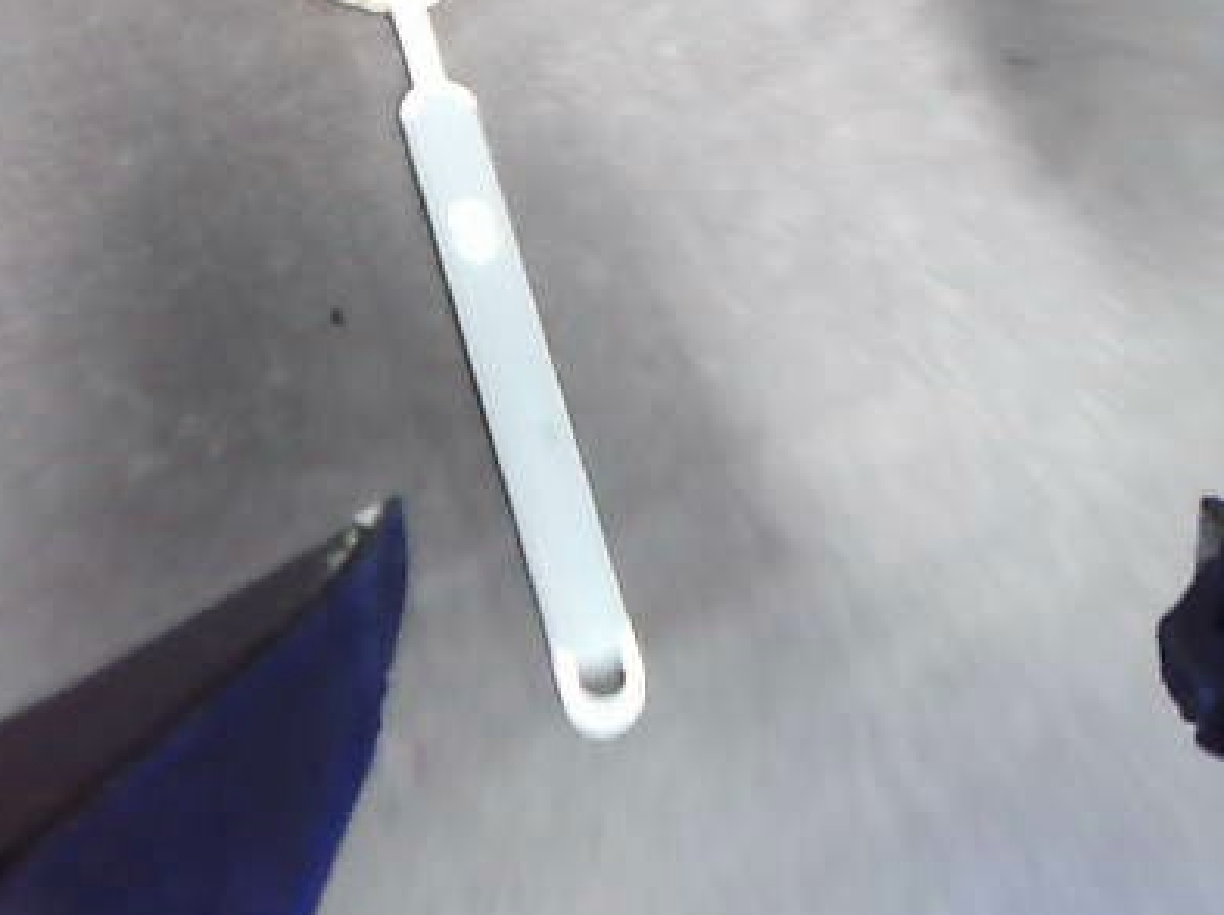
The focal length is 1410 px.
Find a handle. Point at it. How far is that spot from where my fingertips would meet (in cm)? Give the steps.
Where the fingertips would meet: pixel (798, 552), depth: about 13.3 cm
Handle: pixel (593, 645), depth: about 32.9 cm
Forward = object depth - fingertip depth = 32.9 - 13.3 = 19.6 cm
Right of the fingertips: about -4.8 cm
Down from the fingertips: about 6.1 cm
Total distance = sqrt(forward^2 + right^2 + down^2) = sqrt(19.6^2 + (-4.8)^2 + 6.1^2) = 21.1 cm
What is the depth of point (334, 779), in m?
0.113
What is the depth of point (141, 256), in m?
0.347
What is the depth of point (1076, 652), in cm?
36.1
